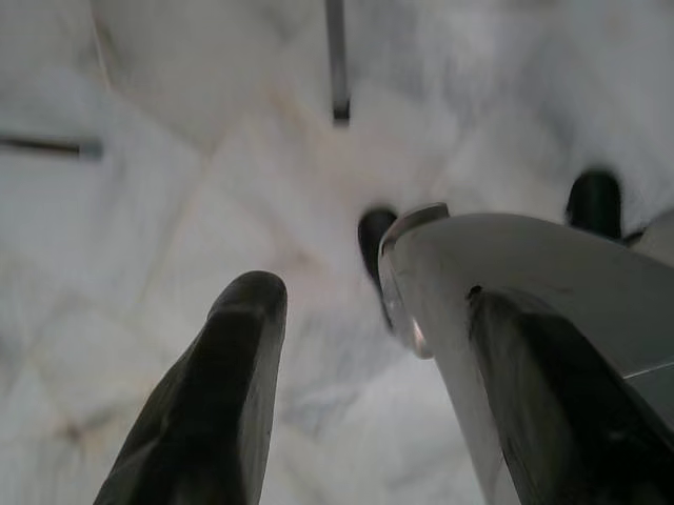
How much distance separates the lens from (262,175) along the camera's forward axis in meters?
0.623

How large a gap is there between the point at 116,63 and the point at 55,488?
2.312 feet

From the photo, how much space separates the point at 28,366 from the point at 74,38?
511 mm

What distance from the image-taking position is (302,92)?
0.600 m

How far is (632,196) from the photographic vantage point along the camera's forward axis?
623mm

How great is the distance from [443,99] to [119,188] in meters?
0.488

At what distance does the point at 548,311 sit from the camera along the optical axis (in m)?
0.082

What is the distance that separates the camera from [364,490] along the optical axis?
70.7cm

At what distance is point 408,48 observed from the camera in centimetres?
58.9

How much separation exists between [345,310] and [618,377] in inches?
23.33

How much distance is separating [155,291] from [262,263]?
17.5 cm

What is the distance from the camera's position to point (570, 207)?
2.055 feet

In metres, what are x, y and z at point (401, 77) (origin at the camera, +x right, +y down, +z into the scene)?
(0.084, -0.245, 0.595)

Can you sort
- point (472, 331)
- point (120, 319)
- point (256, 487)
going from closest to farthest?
point (256, 487) < point (472, 331) < point (120, 319)

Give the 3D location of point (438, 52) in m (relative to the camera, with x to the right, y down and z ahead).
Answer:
(0.134, -0.279, 0.590)

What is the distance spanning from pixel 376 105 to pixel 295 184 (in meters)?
0.160

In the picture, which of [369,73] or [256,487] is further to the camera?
[369,73]

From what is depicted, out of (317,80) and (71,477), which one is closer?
(317,80)

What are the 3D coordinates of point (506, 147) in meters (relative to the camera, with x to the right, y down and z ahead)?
(0.235, -0.151, 0.612)

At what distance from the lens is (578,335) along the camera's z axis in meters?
0.074

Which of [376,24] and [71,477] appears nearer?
[376,24]

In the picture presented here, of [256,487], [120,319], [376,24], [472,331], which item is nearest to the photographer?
[256,487]

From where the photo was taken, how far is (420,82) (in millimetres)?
596
